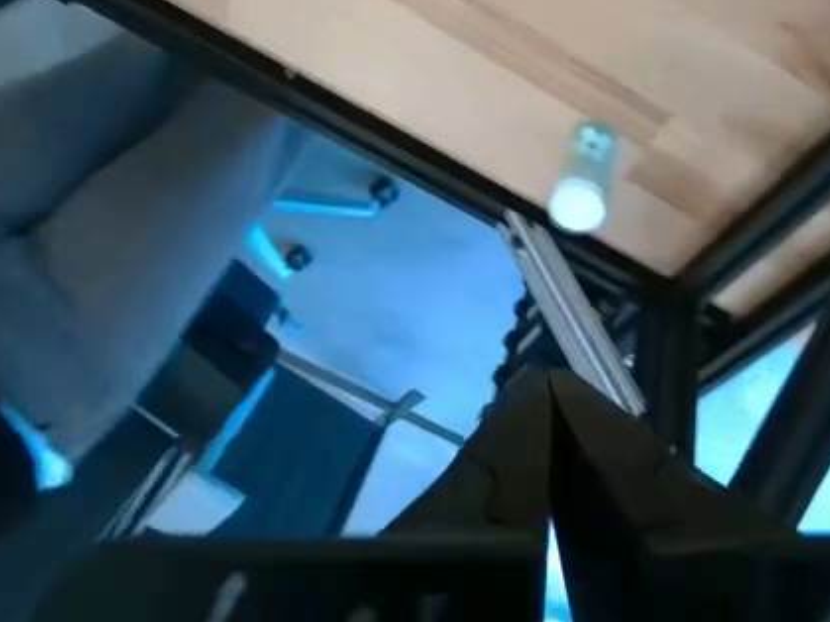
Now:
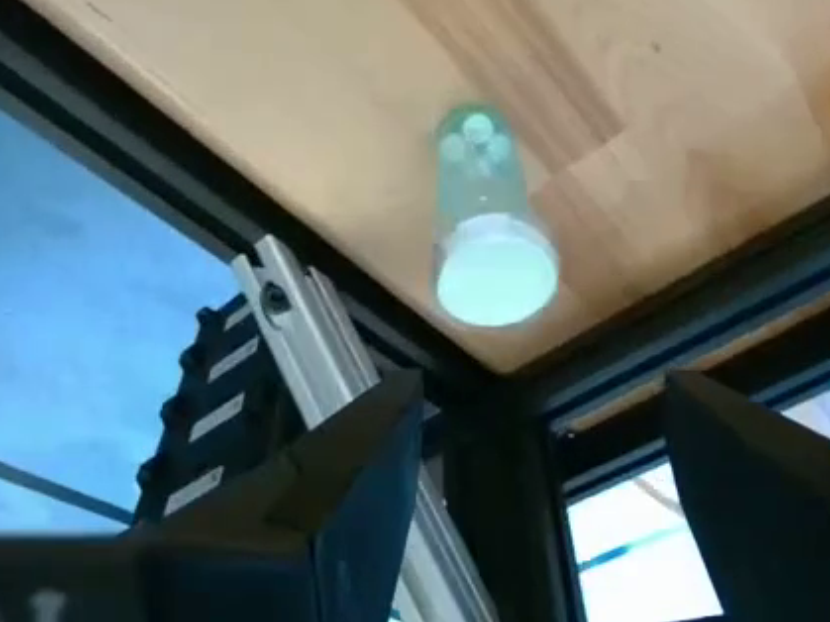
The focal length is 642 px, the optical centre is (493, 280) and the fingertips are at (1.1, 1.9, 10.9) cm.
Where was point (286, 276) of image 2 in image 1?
[520, 229]
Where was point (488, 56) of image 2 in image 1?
[579, 95]
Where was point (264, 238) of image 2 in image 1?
[508, 212]
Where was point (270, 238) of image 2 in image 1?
[511, 211]
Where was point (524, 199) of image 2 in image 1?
[624, 167]
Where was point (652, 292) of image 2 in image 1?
[746, 211]
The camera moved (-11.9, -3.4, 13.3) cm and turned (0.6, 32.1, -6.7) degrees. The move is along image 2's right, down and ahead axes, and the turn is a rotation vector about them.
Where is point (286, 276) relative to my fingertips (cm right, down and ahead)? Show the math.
Match in image 1: (520, 229)
Lens distortion: small
Corrected for the turn = (520, 229) rotated by (-0.6, -32.1, 6.7) degrees = (135, 209)
Parallax in x = 135 − 286 = -151 px
Pixels from centre = 135 − 493 = -358 px
Depth = (focal length × move right − pixels from centre × move ahead) / parallax = (642 × (-11.9) − (-358) × 13.3) / (-151) = (-7639.8 − (-4761.4)) / (-151) = -2878.4 / (-151) = 19.1 cm
Right of the camera = (x − centre x) × depth / focal length = (286 − 493) × 19.1 / 642 = -6.2 cm
Down from the camera = (y − centre y) × depth / focal length = (276 − 280) × 19.1 / 642 = -0.1 cm
From the fingertips = (right, down, depth) − fingertips = (-6.2, -0.1, 19.1) − (1.1, 1.9, 10.9) = (-7.3, -2.0, 8.2) cm
Would closing now pinch that exact spot? no
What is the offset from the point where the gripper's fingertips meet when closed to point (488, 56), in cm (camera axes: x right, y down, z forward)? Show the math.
Match in image 1: (579, 95)
Lens distortion: small
Corrected for the turn = (579, 95) rotated by (-0.6, -32.1, 6.7) degrees = (226, 78)
Parallax in x = 226 − 488 = -262 px
Pixels from centre = 226 − 493 = -267 px
Depth = (focal length × move right − pixels from centre × move ahead) / parallax = (642 × (-11.9) − (-267) × 13.3) / (-262) = (-7639.8 − (-3551.1)) / (-262) = -4088.7 / (-262) = 15.6 cm
Right of the camera = (x − centre x) × depth / focal length = (488 − 493) × 15.6 / 642 = -0.1 cm
Down from the camera = (y − centre y) × depth / focal length = (56 − 280) × 15.6 / 642 = -5.4 cm
From the fingertips = (right, down, depth) − fingertips = (-0.1, -5.4, 15.6) − (1.1, 1.9, 10.9) = (-1.2, -7.3, 4.7) cm
Would closing now pinch that exact spot? no
